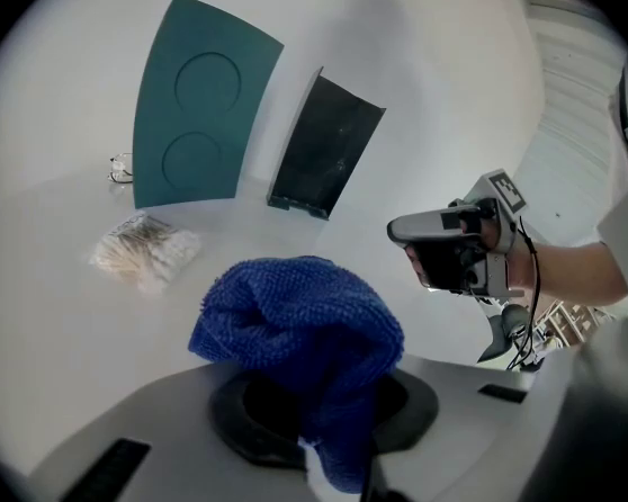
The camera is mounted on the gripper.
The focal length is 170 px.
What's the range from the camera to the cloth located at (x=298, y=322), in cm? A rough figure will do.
6
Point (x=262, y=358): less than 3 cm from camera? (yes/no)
no
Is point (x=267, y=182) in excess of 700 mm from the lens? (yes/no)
no
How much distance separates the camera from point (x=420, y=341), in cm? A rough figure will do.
18
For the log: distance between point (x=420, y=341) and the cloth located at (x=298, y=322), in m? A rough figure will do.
0.20
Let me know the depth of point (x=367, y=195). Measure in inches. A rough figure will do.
21
